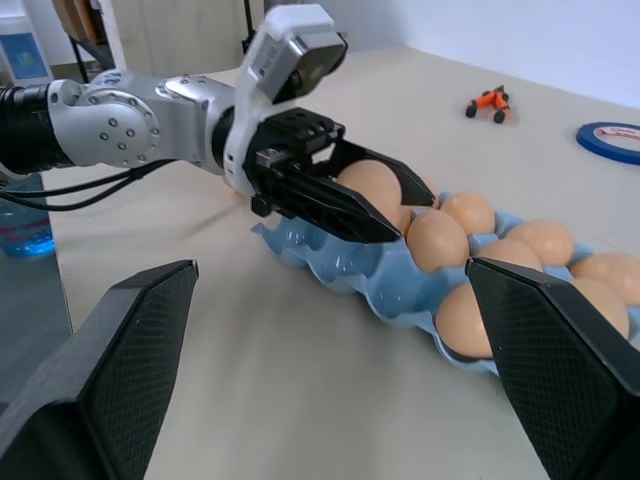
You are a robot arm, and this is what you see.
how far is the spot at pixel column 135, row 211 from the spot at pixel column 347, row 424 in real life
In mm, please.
267mm
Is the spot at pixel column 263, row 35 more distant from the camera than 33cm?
no
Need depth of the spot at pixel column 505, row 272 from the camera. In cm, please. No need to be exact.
9cm
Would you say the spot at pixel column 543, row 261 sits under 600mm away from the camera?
yes
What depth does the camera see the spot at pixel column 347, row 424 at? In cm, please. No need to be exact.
20cm
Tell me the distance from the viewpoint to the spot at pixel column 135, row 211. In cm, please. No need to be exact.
36cm
